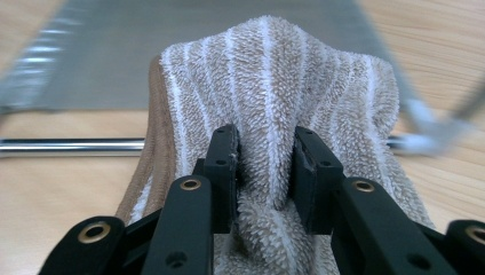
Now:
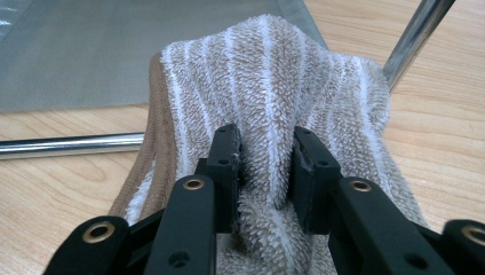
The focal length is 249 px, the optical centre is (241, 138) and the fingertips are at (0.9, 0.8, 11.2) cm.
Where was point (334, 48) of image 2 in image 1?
[396, 60]
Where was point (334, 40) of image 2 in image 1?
[398, 52]
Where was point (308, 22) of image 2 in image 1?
[365, 31]
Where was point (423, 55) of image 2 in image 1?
out of view
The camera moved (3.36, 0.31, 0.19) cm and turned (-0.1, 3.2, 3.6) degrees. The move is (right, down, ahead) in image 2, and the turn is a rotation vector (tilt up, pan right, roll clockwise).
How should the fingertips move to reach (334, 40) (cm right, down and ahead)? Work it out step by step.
Match in image 1: (398, 52)
Lens distortion: small
Without the rotation = (398, 52) rotated by (0.1, -3.2, -3.6) degrees = (374, 45)
Disparity in x = 374 - 334 = 40 px
Pixels from centre = 374 - 241 = 133 px
Depth = (focal length · move right - pixels from centre · move ahead) / disparity = (249 · 3.36 - 133 · 0.19) / 40 = (836.64 - 25.27) / 40 = 811.37 / 40 = 20.3 cm
Right of the camera = (x - centre x) · depth / focal length = (334 - 241) · 20.3 / 249 = 7.6 cm
Down from the camera = (y - centre y) · depth / focal length = (40 - 138) · 20.3 / 249 = -8.0 cm
Offset = (right, down, depth) - fingertips = (7.6, -8.0, 20.3) - (0.9, 0.8, 11.2) = (6.7, -8.8, 9.1) cm
Between the fingers? no
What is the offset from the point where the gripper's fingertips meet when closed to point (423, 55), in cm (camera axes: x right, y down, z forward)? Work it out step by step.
Match in image 1: out of view, so can't triangulate
Depth ≈ 19.9 cm
Right of the camera ≈ 14.7 cm
Down from the camera ≈ -6.7 cm
Offset = (right, down, depth) - fingertips = (14.7, -6.7, 19.9) - (0.9, 0.8, 11.2) = (13.8, -7.5, 8.7) cm
Between the fingers? no
